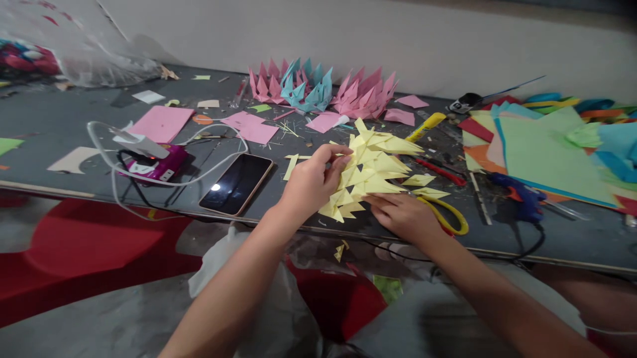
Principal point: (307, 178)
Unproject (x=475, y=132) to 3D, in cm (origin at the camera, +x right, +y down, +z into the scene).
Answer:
(46.4, -16.9, 43.5)

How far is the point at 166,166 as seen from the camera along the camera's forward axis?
276 mm

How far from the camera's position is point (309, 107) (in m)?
0.415

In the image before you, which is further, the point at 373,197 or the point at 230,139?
the point at 230,139

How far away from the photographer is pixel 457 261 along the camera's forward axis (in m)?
0.209

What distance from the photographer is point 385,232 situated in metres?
0.266

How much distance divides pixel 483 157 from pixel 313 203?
491 millimetres

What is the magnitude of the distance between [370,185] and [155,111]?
20.77 inches

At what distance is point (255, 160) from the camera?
0.320 m

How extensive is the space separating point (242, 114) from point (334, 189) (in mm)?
381

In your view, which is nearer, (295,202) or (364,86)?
(295,202)

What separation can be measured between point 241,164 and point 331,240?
0.813m

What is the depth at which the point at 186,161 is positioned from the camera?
31.5cm

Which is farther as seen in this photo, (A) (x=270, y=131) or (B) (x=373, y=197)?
(A) (x=270, y=131)

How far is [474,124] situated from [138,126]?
2.844 feet

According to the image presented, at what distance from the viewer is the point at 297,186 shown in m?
0.175

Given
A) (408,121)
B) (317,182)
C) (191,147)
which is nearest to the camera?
(317,182)

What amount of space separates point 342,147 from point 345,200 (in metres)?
0.088

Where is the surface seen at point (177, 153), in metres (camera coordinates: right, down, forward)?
(-0.248, -0.062, 0.298)

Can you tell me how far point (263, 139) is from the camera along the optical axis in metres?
0.366

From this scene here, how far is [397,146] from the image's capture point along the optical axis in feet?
0.662

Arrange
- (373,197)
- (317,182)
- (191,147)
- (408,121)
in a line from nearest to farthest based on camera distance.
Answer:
(317,182)
(373,197)
(191,147)
(408,121)

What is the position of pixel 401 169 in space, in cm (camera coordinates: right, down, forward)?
(11.7, -1.5, 19.8)
